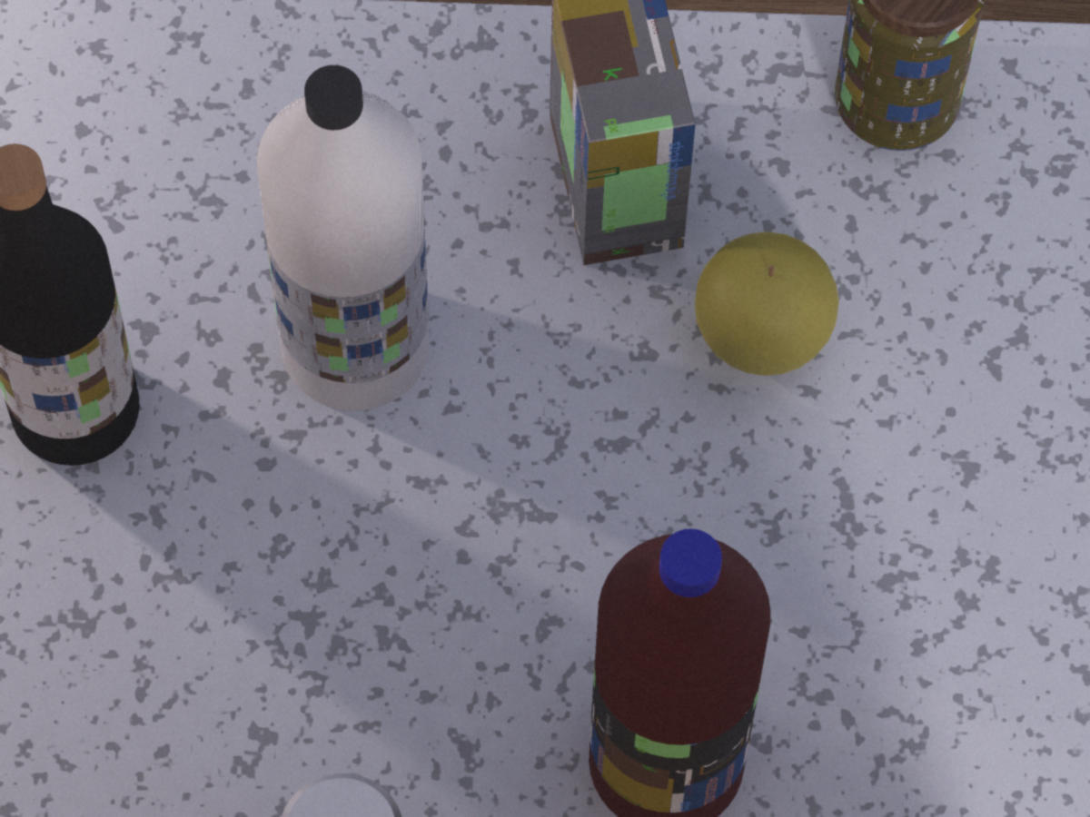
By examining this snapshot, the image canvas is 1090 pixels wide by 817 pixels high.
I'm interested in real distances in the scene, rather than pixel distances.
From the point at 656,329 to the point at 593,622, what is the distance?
7.42 inches

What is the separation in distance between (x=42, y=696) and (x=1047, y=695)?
0.57 m

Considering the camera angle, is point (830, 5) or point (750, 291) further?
point (830, 5)

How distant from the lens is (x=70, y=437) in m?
2.17

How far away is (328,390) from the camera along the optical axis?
220.1cm

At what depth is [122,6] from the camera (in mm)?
2330

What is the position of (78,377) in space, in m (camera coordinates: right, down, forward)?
(-0.258, -0.017, 2.100)

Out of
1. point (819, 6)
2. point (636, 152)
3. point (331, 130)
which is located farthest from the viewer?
point (819, 6)

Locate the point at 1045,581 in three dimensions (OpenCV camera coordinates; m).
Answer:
(0.288, 0.100, 2.183)

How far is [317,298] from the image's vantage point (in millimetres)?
2087

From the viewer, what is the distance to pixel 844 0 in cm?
340.2

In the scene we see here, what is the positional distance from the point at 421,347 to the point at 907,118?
1.055ft

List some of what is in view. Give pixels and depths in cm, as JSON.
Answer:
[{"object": "bottle", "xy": [346, 242], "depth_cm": 201.9}]

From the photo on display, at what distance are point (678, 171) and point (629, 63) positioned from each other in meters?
0.07

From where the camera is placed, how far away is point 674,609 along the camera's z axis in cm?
187.3

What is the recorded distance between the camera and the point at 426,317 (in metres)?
2.19

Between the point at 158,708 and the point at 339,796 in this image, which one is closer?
the point at 339,796

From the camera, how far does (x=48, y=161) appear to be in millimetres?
2286
